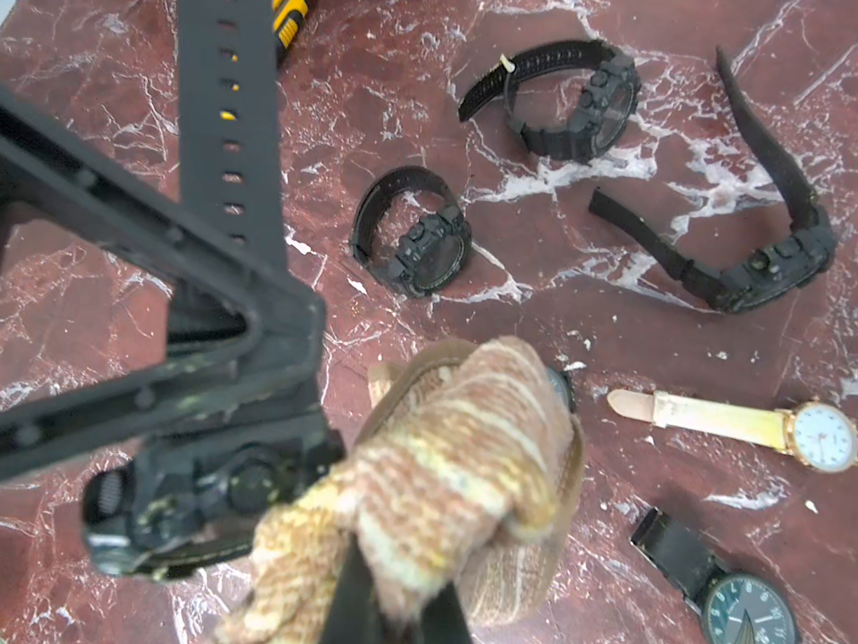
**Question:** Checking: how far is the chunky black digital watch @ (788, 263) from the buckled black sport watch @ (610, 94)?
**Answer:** Roughly 11.7cm

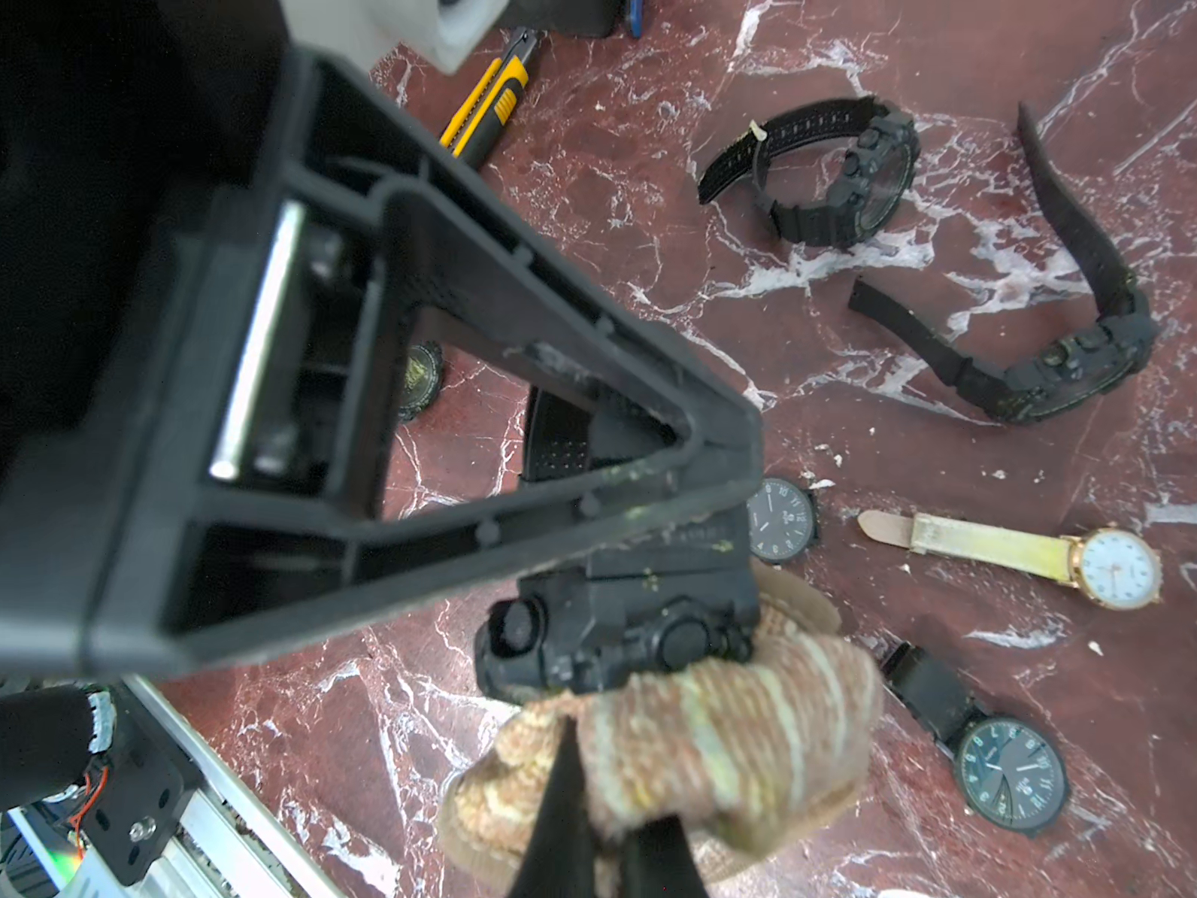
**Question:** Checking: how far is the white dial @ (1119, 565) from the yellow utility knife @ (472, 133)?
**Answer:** Roughly 41.5cm

